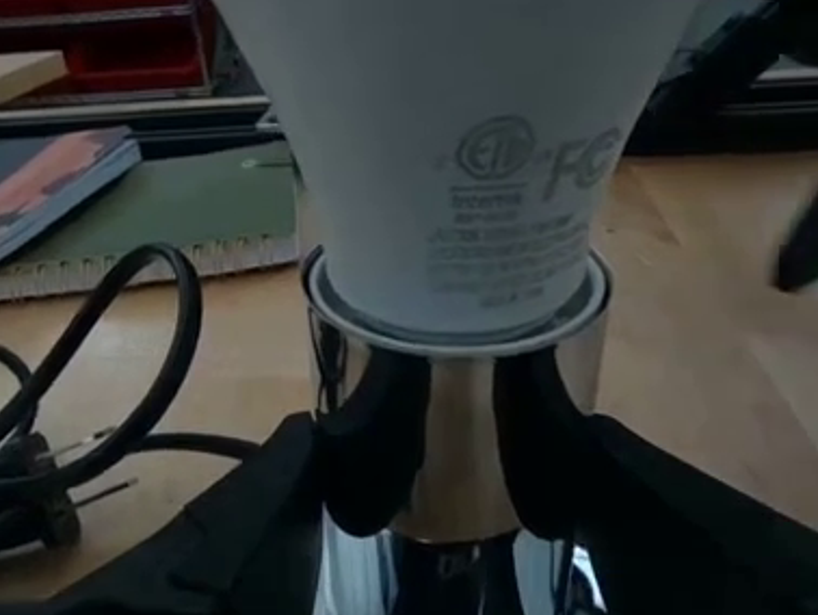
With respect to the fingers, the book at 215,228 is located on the left.
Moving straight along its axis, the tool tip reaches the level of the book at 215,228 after 7.1 inches.
